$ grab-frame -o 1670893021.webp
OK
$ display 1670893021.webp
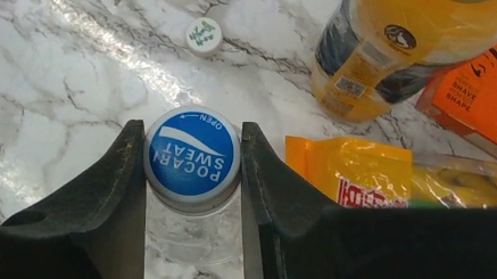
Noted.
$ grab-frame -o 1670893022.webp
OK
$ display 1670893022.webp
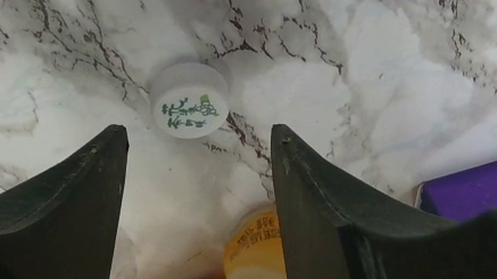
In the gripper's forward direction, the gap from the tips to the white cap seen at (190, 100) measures 0.7 in.
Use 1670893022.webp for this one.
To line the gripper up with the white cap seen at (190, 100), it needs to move 0.1 in to the left.
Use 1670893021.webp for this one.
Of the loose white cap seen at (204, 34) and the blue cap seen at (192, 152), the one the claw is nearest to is the blue cap.
